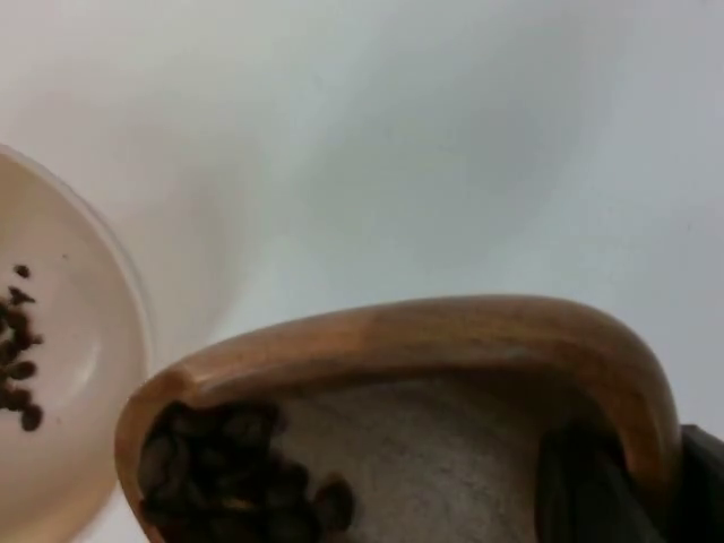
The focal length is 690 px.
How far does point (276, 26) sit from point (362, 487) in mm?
234

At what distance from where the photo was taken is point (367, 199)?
11.77 inches

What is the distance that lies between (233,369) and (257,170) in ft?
0.661

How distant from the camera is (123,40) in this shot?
0.308 meters

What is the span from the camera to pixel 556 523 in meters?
0.105

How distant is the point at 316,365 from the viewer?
4.30 inches

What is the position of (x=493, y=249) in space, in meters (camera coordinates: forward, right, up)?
(0.295, 0.057, 0.018)

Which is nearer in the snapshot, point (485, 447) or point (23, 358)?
point (485, 447)

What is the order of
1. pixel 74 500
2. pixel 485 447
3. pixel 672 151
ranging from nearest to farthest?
pixel 485 447
pixel 74 500
pixel 672 151

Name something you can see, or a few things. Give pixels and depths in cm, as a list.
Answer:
- cup (453, 339): 10.4 cm
- coffee beans (225, 475): 12.6 cm

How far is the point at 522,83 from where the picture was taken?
0.972ft

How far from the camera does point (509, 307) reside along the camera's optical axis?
0.107 m

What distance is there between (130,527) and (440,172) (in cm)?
20.5

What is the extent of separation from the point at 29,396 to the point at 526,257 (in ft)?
0.731

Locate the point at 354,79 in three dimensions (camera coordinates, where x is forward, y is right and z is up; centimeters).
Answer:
(30.1, -0.3, 9.2)

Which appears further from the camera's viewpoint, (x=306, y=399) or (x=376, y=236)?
(x=376, y=236)

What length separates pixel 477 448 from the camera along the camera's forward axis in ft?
0.414

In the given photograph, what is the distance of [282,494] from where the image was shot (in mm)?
129
